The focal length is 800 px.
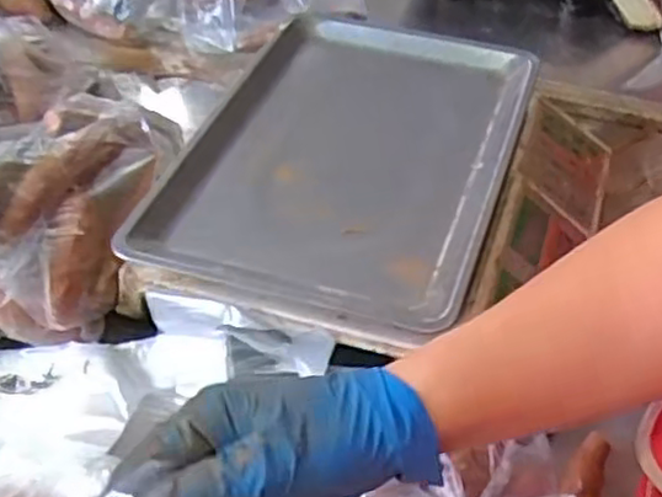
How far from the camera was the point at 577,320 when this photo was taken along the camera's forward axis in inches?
13.55

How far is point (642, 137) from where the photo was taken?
2.619 feet

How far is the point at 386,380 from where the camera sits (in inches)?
12.99

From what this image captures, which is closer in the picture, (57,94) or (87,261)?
(87,261)

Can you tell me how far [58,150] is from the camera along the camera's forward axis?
62.2 centimetres

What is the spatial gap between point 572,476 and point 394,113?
1.179ft

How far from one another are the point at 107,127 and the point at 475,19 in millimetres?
542

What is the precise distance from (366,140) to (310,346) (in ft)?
0.708

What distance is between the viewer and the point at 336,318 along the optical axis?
0.549m

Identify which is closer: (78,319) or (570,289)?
(570,289)

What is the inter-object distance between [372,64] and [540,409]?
46.7 cm

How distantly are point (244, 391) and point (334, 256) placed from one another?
0.856ft

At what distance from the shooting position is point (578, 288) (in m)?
0.351

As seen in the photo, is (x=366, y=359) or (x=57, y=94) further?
(x=57, y=94)

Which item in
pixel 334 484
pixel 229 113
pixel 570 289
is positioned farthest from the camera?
pixel 229 113

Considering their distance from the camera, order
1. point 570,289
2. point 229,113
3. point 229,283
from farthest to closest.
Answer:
point 229,113 → point 229,283 → point 570,289

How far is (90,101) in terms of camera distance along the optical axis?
2.226 ft

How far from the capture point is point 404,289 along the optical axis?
0.540m

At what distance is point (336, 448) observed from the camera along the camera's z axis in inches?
12.32

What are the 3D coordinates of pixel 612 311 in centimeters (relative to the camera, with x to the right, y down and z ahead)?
(12.5, 2.8, 34.4)

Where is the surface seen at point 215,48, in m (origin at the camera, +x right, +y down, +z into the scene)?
(-0.125, -0.221, 0.909)

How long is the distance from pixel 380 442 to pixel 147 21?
74.3 centimetres

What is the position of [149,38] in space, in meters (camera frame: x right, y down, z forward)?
(-0.206, -0.242, 0.956)
